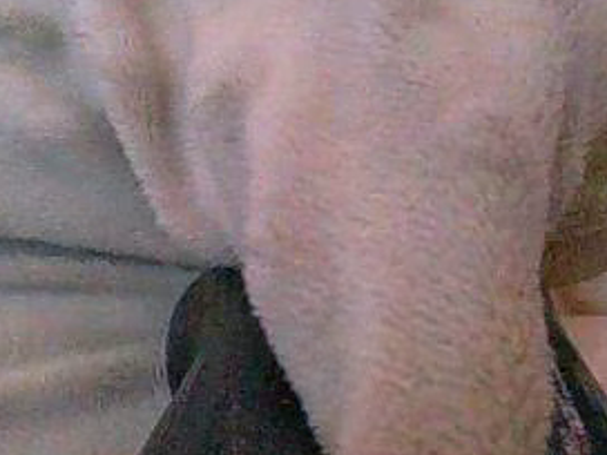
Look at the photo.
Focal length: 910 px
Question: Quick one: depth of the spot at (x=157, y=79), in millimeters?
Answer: Somewhere near 95 mm.

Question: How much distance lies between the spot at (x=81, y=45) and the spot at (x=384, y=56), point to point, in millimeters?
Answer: It's about 41 mm.

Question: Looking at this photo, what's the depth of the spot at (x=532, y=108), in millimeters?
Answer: I'd say 70 mm.

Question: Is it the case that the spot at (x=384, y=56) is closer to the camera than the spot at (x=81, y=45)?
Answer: yes

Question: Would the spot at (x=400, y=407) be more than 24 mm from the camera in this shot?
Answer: yes

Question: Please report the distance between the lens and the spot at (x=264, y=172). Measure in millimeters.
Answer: About 69 mm from the camera.

